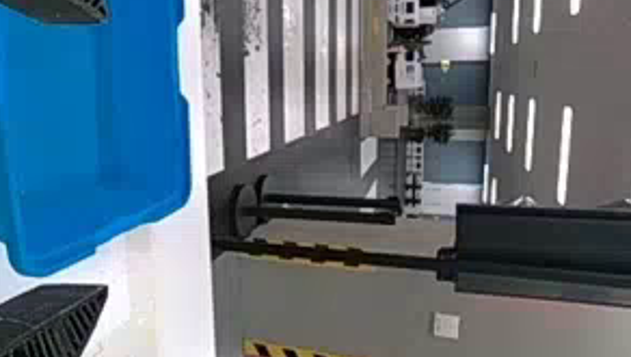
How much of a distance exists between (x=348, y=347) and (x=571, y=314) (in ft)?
3.74

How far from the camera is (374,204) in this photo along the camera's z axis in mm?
2770

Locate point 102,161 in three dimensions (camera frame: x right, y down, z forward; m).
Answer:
(-0.234, -0.019, 0.496)

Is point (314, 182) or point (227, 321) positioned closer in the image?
point (227, 321)

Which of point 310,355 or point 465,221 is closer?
point 465,221

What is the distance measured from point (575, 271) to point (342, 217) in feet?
3.95

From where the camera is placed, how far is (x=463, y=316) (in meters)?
2.53

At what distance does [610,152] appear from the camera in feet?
15.46

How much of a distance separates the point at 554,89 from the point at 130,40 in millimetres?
7208

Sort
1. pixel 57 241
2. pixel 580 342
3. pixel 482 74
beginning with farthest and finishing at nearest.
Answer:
pixel 482 74
pixel 580 342
pixel 57 241

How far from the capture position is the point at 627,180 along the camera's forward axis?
433.4 centimetres

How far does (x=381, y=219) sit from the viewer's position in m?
2.55

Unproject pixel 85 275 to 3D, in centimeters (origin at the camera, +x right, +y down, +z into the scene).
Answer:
(-23.8, 10.1, 46.9)

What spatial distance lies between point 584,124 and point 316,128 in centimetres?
317.1

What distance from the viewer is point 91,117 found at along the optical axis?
0.48m

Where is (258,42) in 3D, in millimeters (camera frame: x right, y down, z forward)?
(-367, -866, 2907)

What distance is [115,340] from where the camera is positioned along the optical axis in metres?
0.52

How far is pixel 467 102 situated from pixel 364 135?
5327mm

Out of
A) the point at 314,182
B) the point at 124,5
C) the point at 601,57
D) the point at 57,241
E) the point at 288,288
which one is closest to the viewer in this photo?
the point at 57,241

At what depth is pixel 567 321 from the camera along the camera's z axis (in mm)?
2408

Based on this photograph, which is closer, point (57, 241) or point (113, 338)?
point (57, 241)

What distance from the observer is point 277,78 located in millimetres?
3315

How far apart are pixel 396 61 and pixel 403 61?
13.4cm
